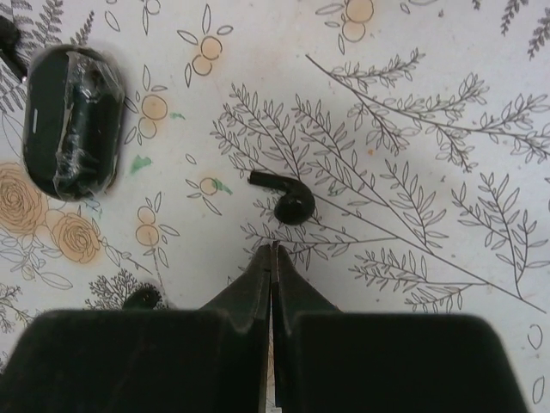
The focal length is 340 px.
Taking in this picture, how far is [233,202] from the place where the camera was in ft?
0.50

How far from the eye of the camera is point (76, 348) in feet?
0.10

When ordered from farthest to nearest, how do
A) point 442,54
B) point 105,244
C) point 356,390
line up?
point 105,244 → point 442,54 → point 356,390

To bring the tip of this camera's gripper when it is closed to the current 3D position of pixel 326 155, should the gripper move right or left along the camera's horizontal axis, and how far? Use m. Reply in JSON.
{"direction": "right", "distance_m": 0.022}

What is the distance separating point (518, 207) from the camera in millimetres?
128

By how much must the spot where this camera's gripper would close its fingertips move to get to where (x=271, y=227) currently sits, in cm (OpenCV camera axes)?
(0.0, -1.1, 0.2)

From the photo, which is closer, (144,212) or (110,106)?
(110,106)

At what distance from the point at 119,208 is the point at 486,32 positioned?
172 mm

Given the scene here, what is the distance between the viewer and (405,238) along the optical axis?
0.458 ft

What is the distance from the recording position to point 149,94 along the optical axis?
0.496 ft

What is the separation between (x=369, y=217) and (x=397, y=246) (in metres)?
0.02

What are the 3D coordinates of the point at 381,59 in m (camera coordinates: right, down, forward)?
(0.041, -0.057, 0.128)

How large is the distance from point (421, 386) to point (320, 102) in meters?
0.12

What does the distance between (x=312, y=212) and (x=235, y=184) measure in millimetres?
37

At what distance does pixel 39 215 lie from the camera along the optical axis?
0.18 metres

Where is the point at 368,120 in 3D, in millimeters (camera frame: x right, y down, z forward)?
(37, -36, 134)

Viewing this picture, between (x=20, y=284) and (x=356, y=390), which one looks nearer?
(x=356, y=390)

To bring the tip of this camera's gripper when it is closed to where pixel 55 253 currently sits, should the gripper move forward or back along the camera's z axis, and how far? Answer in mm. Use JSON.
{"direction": "forward", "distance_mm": 32}

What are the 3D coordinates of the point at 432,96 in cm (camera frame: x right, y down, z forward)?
(6.0, -4.3, 12.7)

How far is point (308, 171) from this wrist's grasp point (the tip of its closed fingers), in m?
0.04

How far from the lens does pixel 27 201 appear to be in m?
0.18

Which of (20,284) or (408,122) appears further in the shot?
(20,284)

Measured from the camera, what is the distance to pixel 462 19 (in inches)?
4.71

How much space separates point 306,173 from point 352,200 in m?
0.02

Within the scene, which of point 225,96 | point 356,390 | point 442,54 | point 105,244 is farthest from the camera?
point 105,244

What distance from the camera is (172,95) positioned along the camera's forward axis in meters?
0.15

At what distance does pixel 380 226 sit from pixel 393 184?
0.060ft
